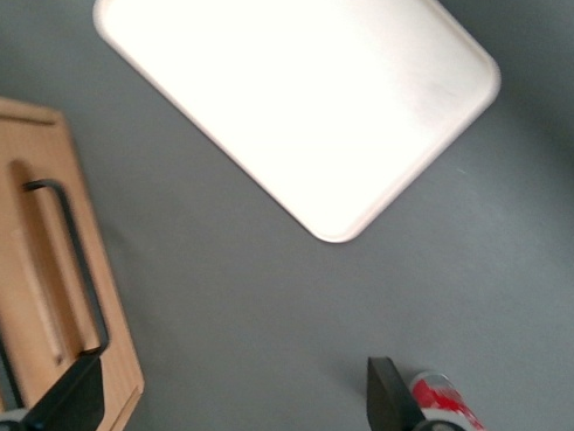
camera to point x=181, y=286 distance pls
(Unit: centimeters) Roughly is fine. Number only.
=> 53
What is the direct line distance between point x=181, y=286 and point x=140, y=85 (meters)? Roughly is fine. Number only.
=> 0.24
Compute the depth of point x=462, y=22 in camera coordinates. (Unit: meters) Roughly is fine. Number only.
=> 0.50
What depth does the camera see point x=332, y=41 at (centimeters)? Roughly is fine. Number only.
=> 50
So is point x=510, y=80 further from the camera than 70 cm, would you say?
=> No.
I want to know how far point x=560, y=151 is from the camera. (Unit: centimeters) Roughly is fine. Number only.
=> 52
